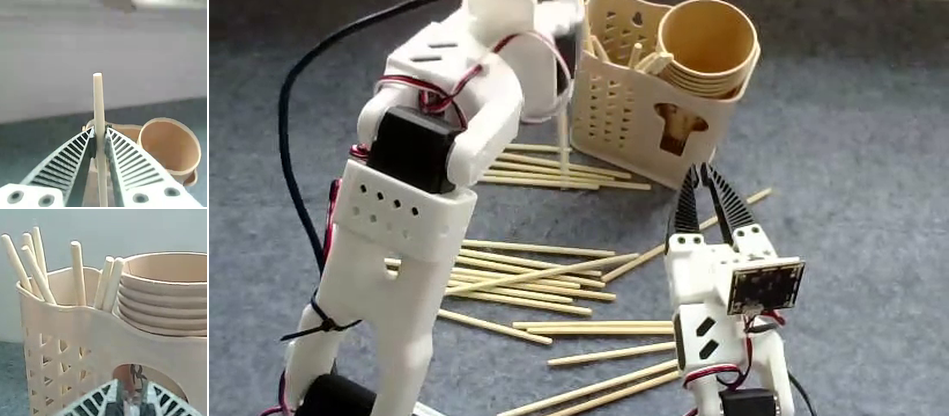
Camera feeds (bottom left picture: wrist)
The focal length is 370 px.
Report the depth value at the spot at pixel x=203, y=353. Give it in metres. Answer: roughly 0.177m
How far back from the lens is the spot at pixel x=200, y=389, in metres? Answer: roughly 0.185m
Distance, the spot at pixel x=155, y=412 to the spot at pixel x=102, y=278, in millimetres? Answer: roughly 98mm
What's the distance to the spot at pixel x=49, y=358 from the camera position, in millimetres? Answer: roughly 247mm
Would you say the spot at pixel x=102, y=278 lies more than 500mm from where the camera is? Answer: no
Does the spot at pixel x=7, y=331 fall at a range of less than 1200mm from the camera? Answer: yes
